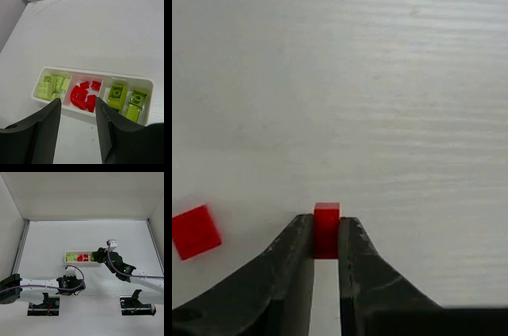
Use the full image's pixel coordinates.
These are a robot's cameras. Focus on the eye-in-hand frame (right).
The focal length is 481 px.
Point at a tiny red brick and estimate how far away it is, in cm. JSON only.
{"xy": [327, 212], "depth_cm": 15.4}
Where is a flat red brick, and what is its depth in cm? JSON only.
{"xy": [194, 233], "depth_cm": 17.4}
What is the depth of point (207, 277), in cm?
17.9
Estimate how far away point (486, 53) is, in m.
0.18
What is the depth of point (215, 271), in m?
0.18
